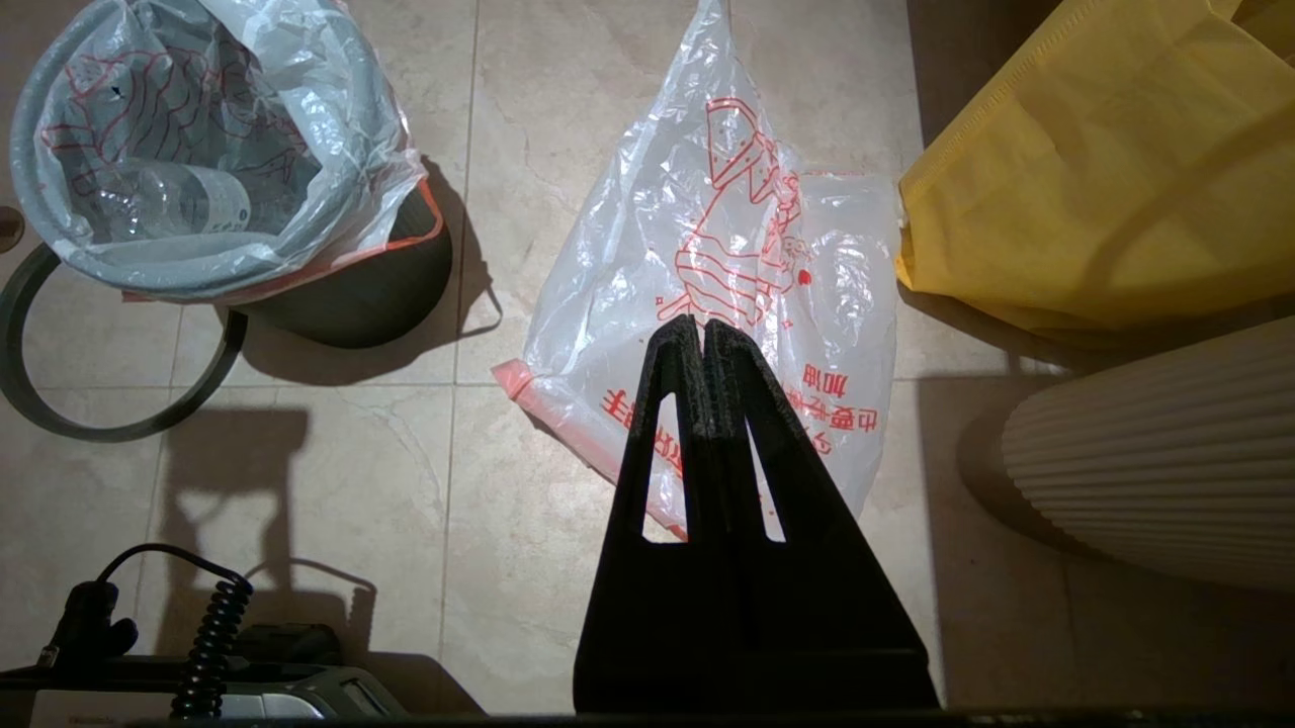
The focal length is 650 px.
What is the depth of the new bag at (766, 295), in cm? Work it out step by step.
Physical size ≈ 32.6 cm
Edges: (588, 197), (893, 365)
Apparent size = √((893 − 588)² + (365 − 197)²) = 348 px
Distance = focal length × physical size / apparent size = 650 × 32.6 / 348 = 60.9 cm
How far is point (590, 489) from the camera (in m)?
0.654
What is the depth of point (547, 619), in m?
0.625
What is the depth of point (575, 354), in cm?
60.5
